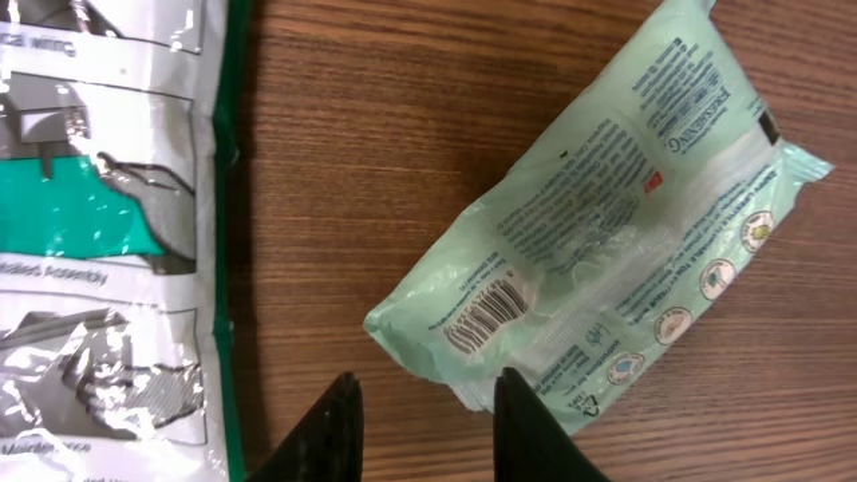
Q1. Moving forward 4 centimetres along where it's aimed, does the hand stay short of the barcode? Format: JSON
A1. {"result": false}

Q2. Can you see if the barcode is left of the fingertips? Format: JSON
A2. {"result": false}

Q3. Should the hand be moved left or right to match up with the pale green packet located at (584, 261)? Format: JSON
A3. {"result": "right"}

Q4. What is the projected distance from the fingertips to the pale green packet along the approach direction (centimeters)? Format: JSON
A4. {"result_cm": 3.4}

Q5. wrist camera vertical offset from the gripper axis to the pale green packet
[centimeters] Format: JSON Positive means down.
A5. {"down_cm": -1.5}

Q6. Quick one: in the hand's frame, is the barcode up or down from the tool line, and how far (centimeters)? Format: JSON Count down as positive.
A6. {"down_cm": -0.4}

